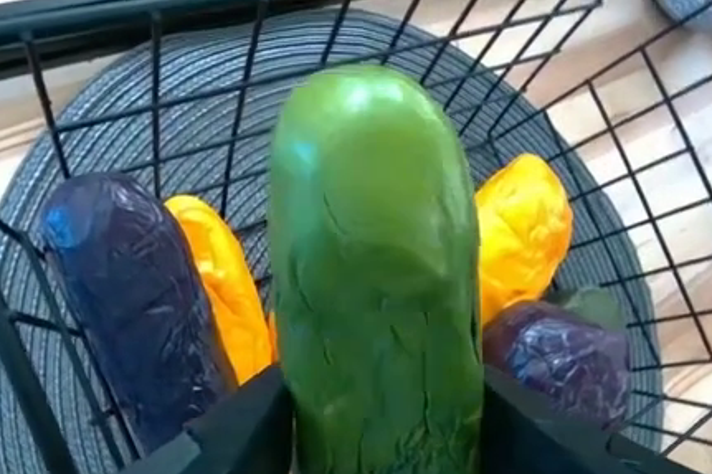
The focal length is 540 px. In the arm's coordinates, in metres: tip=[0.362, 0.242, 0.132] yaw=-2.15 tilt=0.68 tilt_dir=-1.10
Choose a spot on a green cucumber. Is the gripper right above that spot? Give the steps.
Green cucumber: at (377, 309)
Spot straight below the gripper: (390, 390)
Gap right in the image ≈ -0.014 m
Gap up in the image ≈ 0.011 m
Image right, in the arm's axes = (cos(yaw), sin(yaw)) = (cos(-2.15), sin(-2.15)) = (-0.547, -0.837)
Image up, in the arm's axes = (-sin(yaw), cos(yaw)) = (0.837, -0.547)
Move = gap right × image right + gap up × image up = -0.014 × (-0.547, -0.837) + 0.011 × (0.837, -0.547) = (0.017, 0.006) m
New position = tip + move = (0.362, 0.242) + (0.017, 0.006) = (0.379, 0.248) m
Distance to move = √(0.017² + 0.006²) = 0.018 m
Lined up (within 0.02 m)? 0.018 < 0.02, so yes
